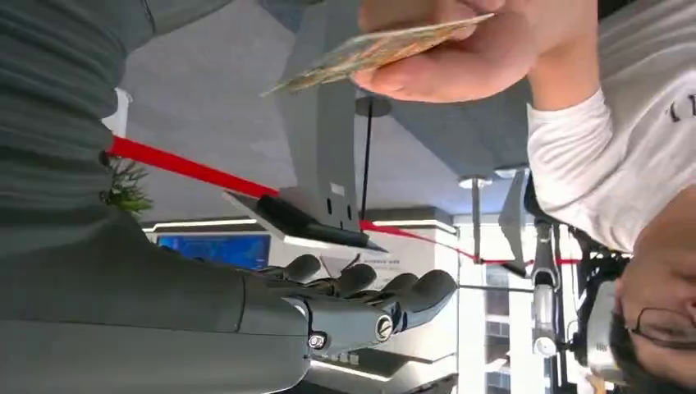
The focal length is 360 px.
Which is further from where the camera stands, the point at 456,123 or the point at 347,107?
the point at 456,123

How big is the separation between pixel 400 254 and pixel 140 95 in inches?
161.91

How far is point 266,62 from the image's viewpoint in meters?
2.043

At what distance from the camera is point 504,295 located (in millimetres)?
5659

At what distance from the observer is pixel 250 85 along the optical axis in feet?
7.601

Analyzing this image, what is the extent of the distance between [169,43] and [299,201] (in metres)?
1.473

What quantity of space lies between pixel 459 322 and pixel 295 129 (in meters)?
5.574

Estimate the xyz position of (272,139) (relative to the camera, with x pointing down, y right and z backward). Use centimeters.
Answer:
(-56.0, -69.5, -327.6)

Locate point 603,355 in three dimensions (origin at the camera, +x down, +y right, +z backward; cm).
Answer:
(60.7, 99.8, -137.3)

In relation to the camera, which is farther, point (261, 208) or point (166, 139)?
point (166, 139)

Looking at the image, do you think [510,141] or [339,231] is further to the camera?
[510,141]

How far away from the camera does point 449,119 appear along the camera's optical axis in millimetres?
2582

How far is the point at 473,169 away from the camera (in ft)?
12.155

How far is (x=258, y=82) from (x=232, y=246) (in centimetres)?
573.0

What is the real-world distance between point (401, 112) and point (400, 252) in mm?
3404

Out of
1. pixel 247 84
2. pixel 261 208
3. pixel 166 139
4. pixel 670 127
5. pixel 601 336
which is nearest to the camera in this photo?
pixel 670 127

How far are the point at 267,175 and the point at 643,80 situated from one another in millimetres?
4335

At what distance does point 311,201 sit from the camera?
103.8 centimetres

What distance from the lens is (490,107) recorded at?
234.9cm

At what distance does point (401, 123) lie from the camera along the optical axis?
107.49 inches

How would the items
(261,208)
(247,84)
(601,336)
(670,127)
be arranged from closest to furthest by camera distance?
(670,127) < (261,208) < (601,336) < (247,84)

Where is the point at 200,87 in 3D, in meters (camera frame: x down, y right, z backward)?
(-0.761, -0.999, -2.392)

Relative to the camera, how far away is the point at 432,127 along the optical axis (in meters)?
2.756
